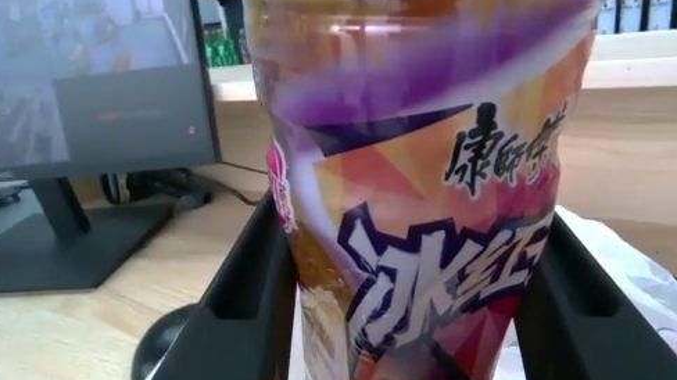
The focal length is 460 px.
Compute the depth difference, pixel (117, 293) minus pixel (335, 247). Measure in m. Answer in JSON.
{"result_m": 0.399}
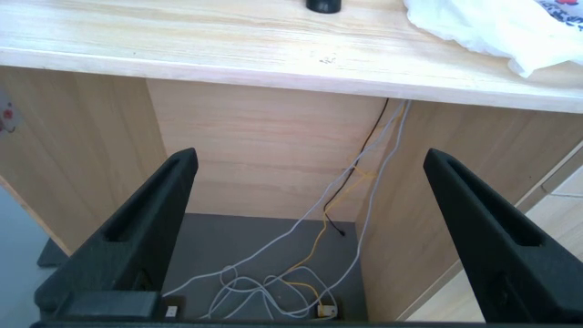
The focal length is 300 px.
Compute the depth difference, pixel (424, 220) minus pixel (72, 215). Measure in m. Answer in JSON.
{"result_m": 0.166}
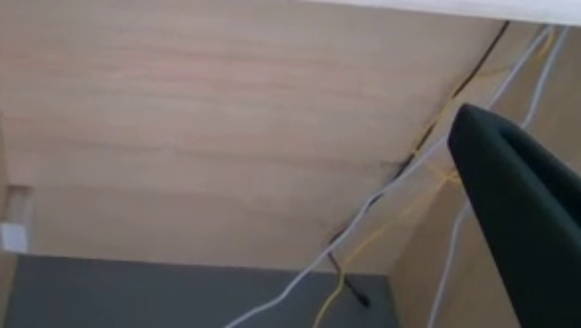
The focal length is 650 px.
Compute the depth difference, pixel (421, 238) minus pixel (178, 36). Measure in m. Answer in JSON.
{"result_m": 0.360}
